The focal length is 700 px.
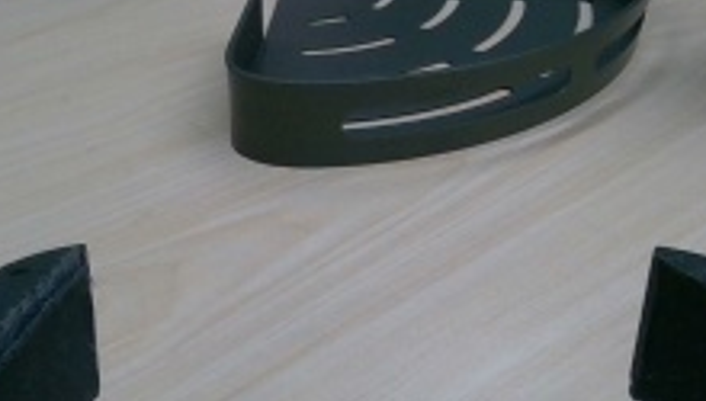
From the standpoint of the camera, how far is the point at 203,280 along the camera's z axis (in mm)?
246

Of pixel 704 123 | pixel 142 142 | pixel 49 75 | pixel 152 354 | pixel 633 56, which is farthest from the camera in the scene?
pixel 633 56

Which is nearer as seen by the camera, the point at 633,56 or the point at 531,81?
the point at 531,81

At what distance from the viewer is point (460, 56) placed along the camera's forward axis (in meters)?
0.386

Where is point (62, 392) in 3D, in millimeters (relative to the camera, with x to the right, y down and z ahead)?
(-36, 24, 83)

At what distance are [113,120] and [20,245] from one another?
9.2 centimetres

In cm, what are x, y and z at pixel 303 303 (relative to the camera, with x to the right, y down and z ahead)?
(-1.7, 3.6, 23.9)

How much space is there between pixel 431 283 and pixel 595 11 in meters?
0.262

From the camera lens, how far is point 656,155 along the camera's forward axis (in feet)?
1.036

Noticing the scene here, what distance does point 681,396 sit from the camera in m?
0.090

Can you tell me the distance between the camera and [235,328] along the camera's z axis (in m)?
0.229

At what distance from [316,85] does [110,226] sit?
99mm

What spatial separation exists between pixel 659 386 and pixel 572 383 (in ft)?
0.415

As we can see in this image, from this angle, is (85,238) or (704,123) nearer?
(85,238)

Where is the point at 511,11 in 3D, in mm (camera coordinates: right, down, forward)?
(95, -114, 436)

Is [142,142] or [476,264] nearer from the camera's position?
[476,264]

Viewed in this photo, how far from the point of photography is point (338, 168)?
30.3cm

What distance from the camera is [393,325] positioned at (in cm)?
23.2

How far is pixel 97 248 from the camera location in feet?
0.851

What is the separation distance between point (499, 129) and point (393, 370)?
0.144m

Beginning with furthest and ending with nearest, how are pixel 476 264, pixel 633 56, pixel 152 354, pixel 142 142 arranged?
pixel 633 56
pixel 142 142
pixel 476 264
pixel 152 354

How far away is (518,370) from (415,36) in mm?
239

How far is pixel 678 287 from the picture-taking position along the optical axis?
0.090 meters
